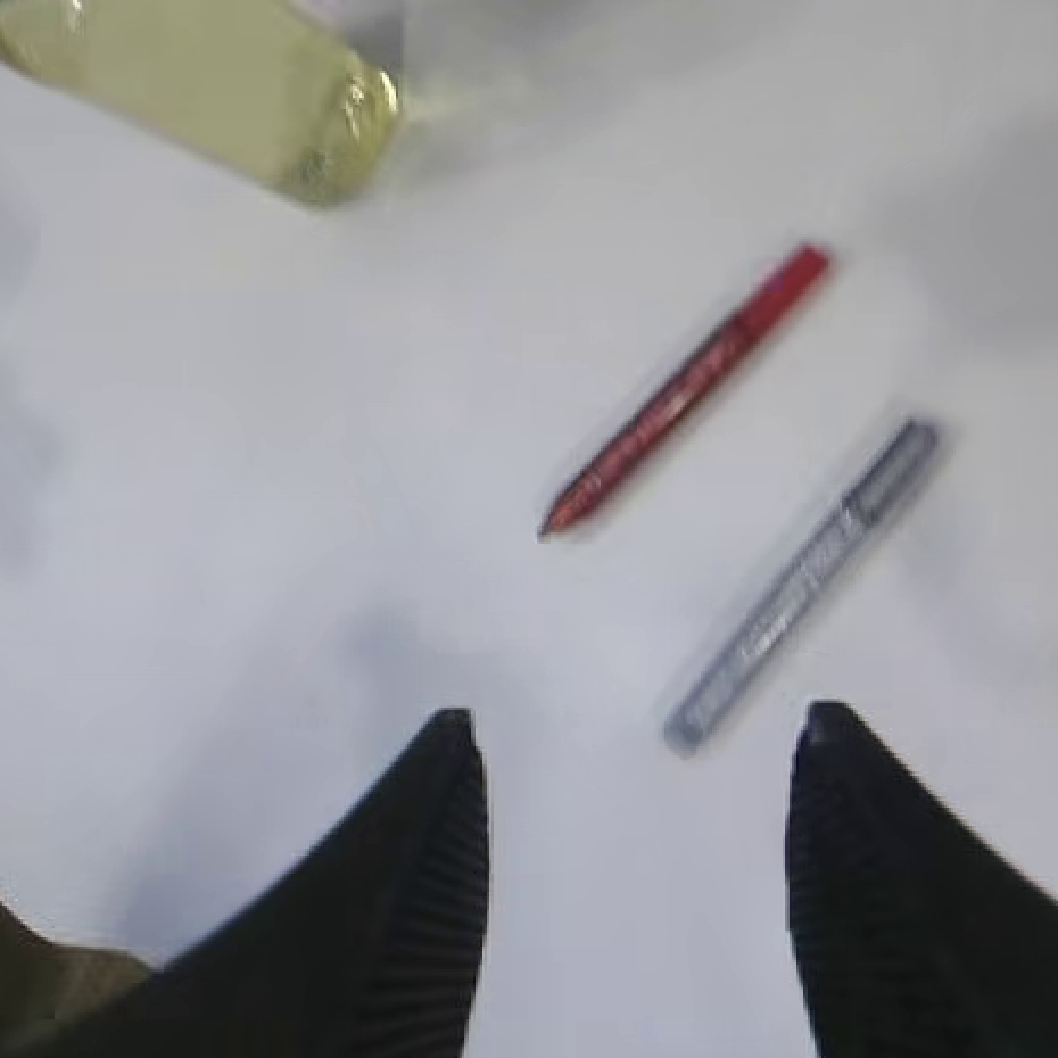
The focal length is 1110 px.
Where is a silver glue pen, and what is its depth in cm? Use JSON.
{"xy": [868, 513], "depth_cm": 34.0}
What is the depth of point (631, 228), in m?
0.384
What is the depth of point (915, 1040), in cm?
7.5
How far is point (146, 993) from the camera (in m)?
0.071
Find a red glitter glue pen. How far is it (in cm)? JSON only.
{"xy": [751, 324], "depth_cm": 35.6}
